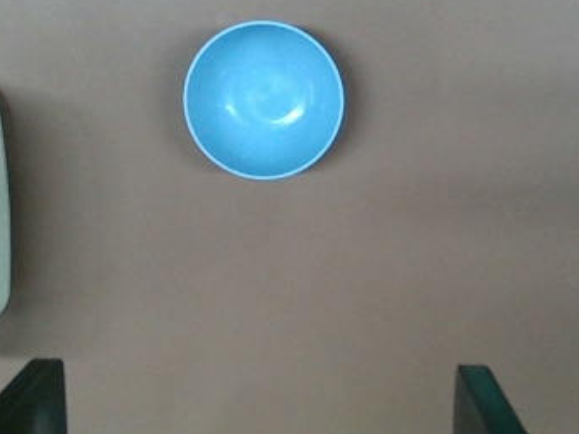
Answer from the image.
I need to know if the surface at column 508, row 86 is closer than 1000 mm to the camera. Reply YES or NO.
YES
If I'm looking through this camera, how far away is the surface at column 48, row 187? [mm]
645
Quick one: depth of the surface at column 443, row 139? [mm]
604
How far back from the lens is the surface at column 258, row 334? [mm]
679
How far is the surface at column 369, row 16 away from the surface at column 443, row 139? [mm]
131
